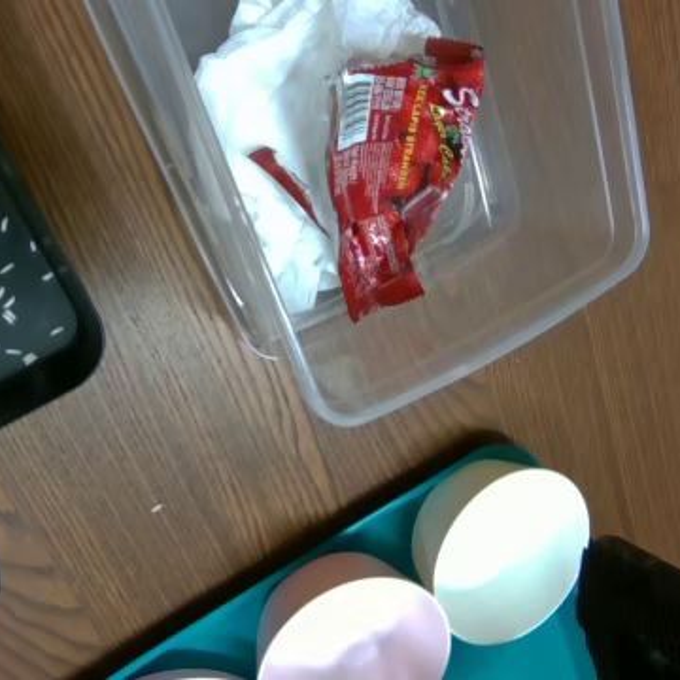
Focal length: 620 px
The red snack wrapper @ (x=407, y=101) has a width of 6.0 centimeters.
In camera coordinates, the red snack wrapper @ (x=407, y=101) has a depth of 27.0 centimeters.
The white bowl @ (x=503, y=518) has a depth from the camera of 37.1 centimeters.
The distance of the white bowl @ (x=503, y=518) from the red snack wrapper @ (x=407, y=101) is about 24.9 centimeters.
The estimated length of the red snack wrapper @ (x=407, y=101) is 11.8 centimeters.
